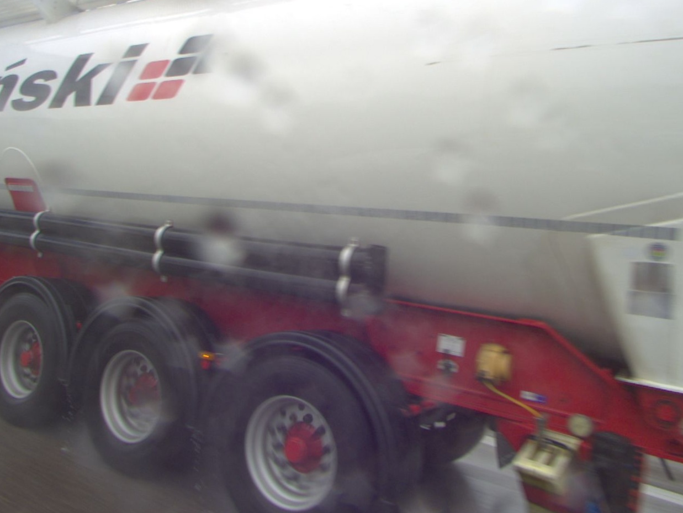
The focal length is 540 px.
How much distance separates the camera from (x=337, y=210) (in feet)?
9.90

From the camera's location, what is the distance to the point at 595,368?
2.59 metres

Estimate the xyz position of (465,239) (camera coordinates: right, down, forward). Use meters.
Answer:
(0.60, -0.08, 2.68)

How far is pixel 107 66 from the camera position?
13.1 ft

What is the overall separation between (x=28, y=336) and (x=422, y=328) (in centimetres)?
334

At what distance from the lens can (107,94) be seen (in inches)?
162

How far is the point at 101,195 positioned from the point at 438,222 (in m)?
2.58

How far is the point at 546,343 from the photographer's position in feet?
8.88

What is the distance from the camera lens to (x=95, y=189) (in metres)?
4.10

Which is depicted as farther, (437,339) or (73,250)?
(73,250)

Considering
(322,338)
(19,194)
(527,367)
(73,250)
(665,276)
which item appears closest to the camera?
(665,276)

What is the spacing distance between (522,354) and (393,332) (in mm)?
708

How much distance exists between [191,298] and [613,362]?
2.70 metres

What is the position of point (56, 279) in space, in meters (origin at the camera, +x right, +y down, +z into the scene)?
(-2.56, 0.21, 4.83)

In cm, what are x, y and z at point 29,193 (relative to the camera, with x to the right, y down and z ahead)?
(-265, -51, 457)

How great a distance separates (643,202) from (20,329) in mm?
5023

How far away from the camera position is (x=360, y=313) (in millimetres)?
3156

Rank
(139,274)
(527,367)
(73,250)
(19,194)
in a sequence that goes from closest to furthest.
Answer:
(527,367)
(139,274)
(73,250)
(19,194)

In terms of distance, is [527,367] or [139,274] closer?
[527,367]

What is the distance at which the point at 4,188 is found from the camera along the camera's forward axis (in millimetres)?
4739

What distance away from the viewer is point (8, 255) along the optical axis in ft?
17.1

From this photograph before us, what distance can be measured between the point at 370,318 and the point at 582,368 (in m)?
1.13
